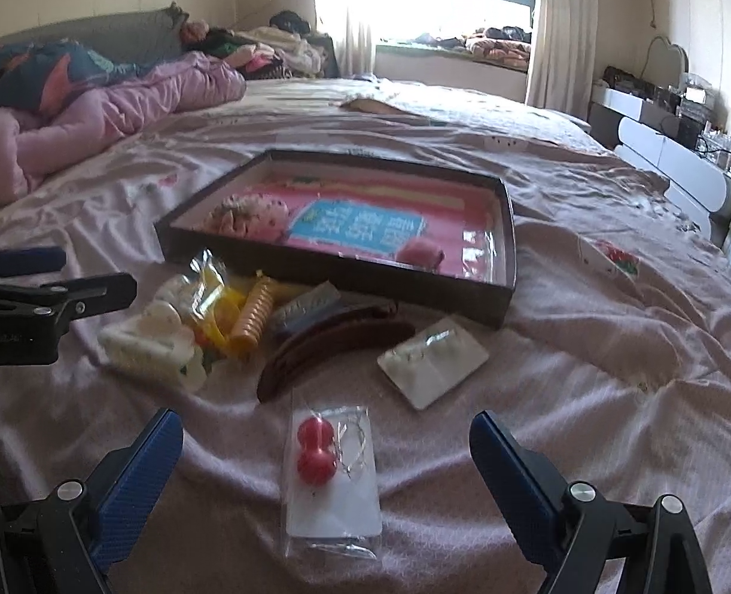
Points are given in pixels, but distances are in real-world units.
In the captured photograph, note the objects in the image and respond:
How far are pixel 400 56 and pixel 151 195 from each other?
8.994 feet

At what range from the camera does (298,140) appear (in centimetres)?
61.0

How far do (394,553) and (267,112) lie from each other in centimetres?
86.8

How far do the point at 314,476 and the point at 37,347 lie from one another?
12.2cm

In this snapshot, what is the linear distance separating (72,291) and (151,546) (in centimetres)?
12.0

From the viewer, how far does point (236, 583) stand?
0.363 feet

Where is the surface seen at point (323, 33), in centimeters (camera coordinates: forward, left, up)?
(229.5, 25.6, 204.5)

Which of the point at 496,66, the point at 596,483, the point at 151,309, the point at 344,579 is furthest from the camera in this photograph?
the point at 496,66

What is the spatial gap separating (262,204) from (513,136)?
0.560m

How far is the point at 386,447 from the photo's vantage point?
17.2cm

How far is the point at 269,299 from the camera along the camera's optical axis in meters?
0.236

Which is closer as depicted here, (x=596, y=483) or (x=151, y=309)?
(x=596, y=483)

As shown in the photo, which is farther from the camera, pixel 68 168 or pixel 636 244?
pixel 68 168

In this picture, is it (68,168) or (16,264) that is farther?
(68,168)

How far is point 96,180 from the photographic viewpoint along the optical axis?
1.627 ft

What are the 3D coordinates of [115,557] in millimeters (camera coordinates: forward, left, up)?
(51, 53, -57)

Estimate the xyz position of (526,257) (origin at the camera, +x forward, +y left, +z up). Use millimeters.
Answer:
(326, -154, 38)

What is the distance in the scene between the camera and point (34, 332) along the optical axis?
8.9 cm

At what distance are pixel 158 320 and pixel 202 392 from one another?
0.056 meters

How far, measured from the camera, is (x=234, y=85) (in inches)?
44.07

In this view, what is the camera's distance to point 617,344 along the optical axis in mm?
220

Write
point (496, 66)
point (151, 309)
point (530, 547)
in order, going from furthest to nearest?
1. point (496, 66)
2. point (151, 309)
3. point (530, 547)

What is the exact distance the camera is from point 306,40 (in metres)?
2.219
